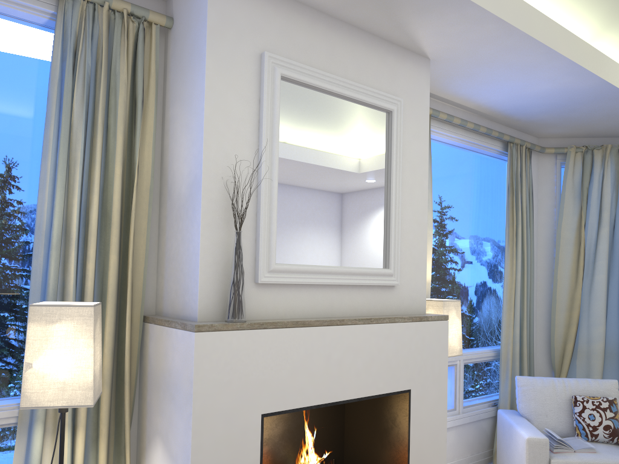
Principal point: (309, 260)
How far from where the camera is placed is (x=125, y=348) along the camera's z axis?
2.11 meters

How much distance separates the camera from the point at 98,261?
6.91ft

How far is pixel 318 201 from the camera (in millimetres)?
2358

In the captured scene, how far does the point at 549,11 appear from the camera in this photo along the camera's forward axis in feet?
9.30

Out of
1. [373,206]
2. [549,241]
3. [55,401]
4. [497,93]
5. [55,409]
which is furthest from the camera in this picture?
[549,241]

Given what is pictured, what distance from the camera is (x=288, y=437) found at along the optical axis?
2697mm

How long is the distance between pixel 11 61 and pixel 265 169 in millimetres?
1036

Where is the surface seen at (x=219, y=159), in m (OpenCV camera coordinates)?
(-0.35, -0.39, 2.06)

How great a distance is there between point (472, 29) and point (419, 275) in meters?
1.22

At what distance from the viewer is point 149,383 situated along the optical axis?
2.16m

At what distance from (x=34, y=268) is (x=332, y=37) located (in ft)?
5.25

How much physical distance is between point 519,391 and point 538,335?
1.00m

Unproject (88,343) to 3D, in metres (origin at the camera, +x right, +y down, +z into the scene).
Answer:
(-0.69, 0.26, 1.68)

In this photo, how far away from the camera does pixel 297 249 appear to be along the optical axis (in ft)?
7.49

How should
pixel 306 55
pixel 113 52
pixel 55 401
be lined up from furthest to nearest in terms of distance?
pixel 306 55
pixel 113 52
pixel 55 401

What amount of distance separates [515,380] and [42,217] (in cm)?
298

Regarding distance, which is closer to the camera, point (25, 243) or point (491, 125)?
point (25, 243)

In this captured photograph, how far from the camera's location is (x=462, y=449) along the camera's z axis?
367 cm

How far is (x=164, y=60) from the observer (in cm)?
233

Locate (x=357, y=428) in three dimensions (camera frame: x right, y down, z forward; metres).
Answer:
(0.26, 0.90, 2.86)

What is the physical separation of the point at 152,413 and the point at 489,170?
306 centimetres

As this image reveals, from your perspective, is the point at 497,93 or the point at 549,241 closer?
the point at 497,93

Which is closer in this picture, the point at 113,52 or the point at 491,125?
the point at 113,52
